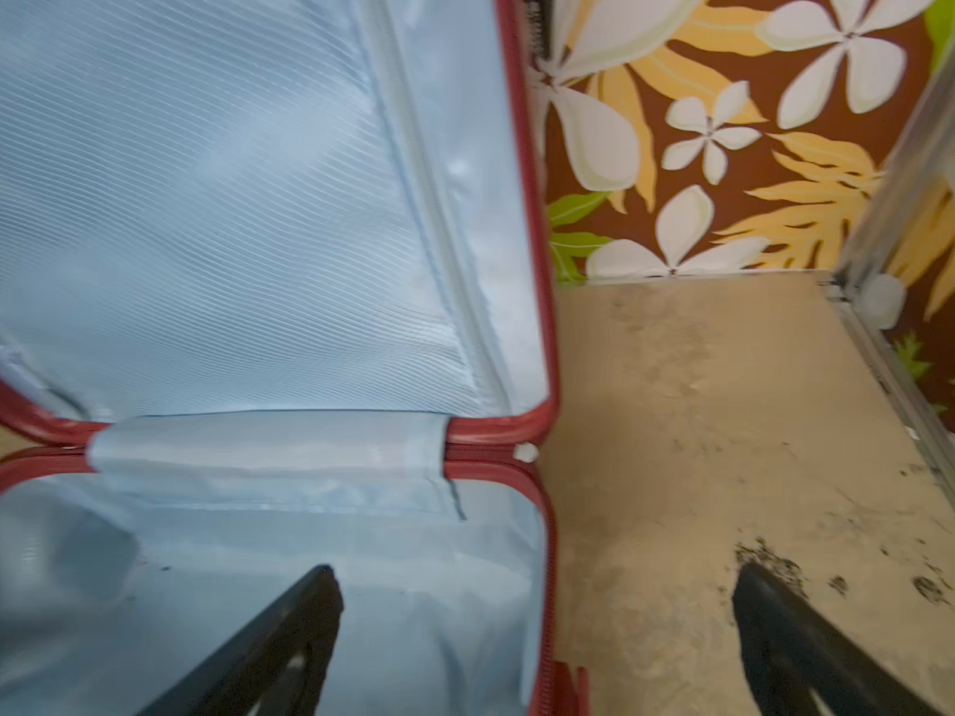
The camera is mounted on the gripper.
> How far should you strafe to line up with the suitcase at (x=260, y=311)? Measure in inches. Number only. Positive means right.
-6.1
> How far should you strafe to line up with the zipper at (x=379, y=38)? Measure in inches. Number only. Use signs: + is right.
-2.2
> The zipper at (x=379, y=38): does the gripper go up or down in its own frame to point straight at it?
up
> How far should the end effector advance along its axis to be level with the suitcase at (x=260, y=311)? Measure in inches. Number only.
5.9
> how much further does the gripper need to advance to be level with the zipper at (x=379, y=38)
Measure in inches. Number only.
4.4
